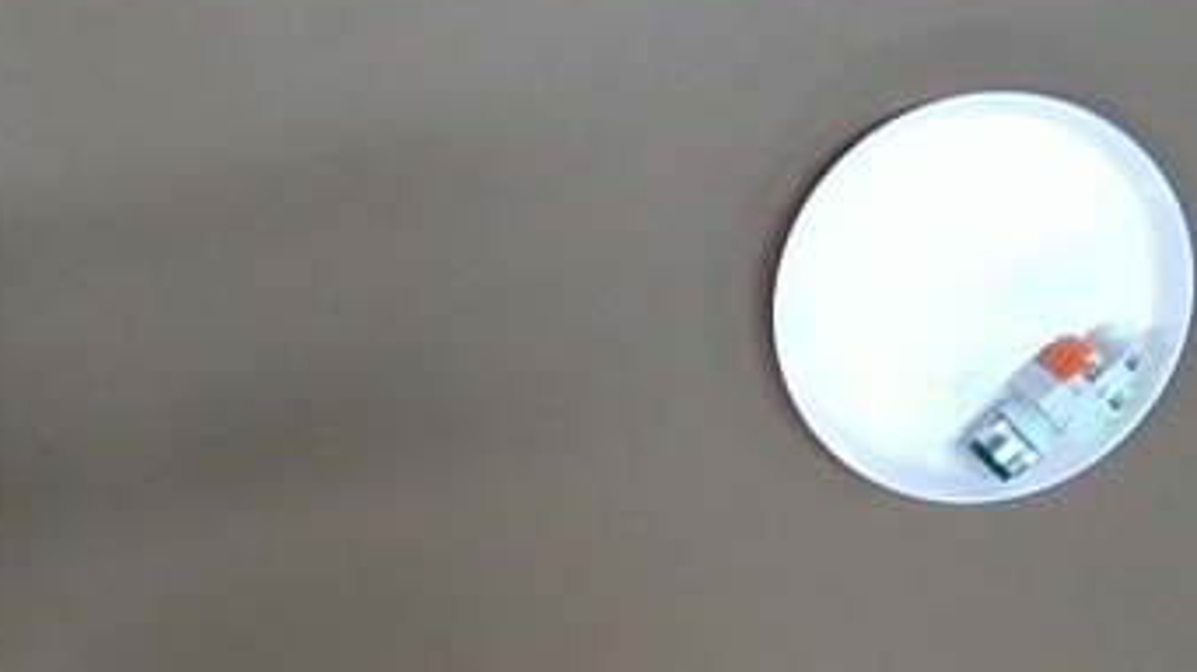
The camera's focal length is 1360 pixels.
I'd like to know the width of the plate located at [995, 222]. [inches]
Around 7.3 in, I'd say.
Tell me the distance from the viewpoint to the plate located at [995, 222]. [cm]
It's about 60.0 cm away.
